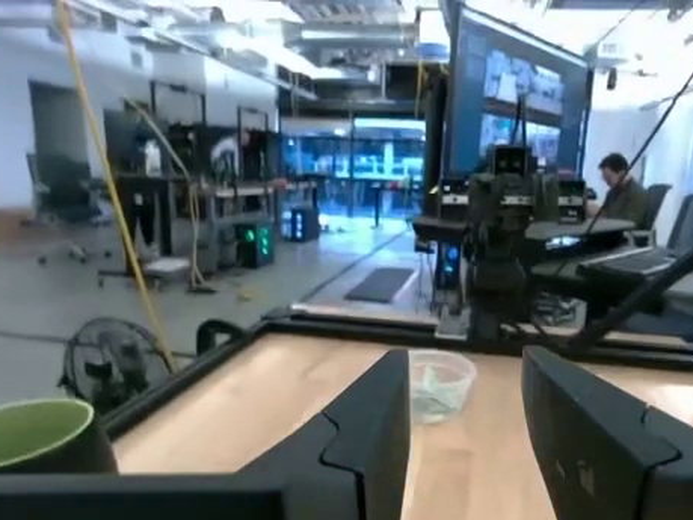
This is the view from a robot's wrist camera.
With respect to the gripper tips, the lateral displacement of the dark green mug @ x=29, y=437 is 27.8 cm to the left.
The gripper's vertical error to the dark green mug @ x=29, y=437, expressed in its own frame, is 16.1 cm down.
The axial distance from the jaws to the dark green mug @ x=29, y=437 is 17.7 cm.
